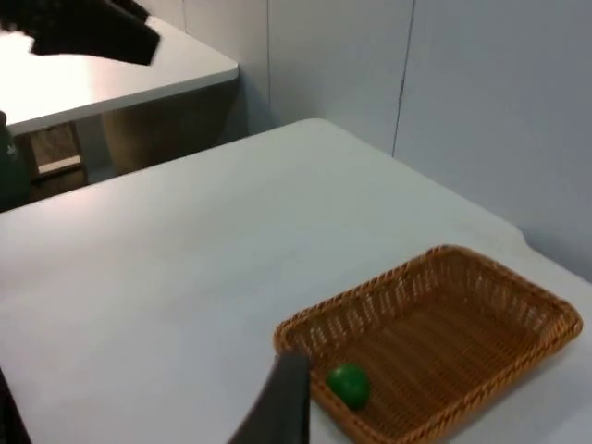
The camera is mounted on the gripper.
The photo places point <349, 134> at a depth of 1.089 m.
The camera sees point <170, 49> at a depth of 1.527 m.
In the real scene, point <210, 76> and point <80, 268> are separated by 0.776 m, point to point.
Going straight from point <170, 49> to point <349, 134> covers 0.692 m.
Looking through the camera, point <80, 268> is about 0.759 m away.
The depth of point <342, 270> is 0.761 m.
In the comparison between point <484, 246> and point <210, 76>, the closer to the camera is point <484, 246>.
